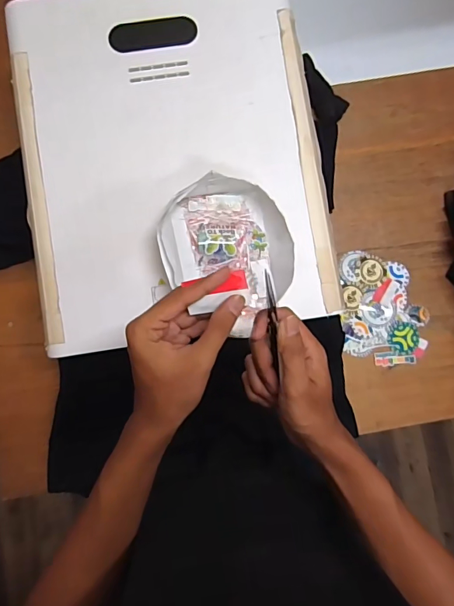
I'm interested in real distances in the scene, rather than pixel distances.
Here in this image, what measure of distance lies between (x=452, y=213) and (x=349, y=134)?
226mm

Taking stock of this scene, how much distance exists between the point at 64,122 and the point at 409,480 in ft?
4.964

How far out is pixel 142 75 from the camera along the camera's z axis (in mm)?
570

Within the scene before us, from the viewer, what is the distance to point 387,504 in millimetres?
399

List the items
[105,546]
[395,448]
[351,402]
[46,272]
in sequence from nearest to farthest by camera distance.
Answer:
[105,546], [46,272], [351,402], [395,448]

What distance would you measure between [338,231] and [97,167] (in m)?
0.425

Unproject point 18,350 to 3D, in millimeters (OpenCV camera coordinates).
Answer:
(-352, 79, 689)

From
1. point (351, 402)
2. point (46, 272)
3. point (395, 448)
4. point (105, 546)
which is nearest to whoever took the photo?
point (105, 546)

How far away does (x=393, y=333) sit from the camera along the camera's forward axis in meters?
0.743

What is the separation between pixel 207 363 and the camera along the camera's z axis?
0.356 m

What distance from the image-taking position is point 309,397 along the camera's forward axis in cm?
37.2

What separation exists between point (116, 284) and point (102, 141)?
0.197m

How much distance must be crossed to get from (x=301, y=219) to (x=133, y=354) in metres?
0.323

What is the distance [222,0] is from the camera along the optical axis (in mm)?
586

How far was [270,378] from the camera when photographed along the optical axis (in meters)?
0.401

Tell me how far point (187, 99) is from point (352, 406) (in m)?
0.543

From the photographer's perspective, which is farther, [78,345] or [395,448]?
[395,448]

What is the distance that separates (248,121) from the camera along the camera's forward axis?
57.8 cm

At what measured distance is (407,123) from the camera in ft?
2.548

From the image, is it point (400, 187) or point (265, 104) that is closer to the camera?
point (265, 104)

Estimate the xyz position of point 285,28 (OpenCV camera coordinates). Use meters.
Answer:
(0.081, -0.383, 0.588)

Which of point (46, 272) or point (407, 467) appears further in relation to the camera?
point (407, 467)

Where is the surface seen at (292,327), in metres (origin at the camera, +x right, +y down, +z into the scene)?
(0.056, 0.021, 0.375)
